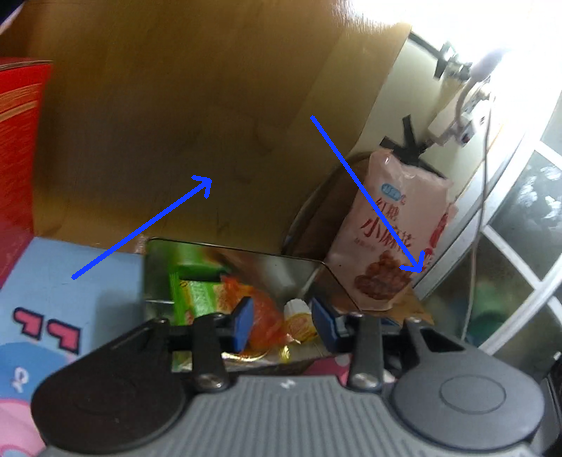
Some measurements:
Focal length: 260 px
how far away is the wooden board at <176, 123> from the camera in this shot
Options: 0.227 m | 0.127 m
0.227 m
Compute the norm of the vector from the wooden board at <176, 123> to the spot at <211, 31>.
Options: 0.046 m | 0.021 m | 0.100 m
0.100 m
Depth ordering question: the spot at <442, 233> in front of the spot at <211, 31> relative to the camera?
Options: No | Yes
No
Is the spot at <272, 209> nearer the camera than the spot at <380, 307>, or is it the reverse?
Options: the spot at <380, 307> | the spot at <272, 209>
the spot at <272, 209>
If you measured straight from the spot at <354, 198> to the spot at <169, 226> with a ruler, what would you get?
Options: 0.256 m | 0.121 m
0.256 m
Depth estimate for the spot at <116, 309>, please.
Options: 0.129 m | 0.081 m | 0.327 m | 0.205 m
0.205 m
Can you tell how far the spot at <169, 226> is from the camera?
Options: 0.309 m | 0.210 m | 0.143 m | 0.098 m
0.309 m
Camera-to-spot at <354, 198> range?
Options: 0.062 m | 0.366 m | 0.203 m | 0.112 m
0.366 m
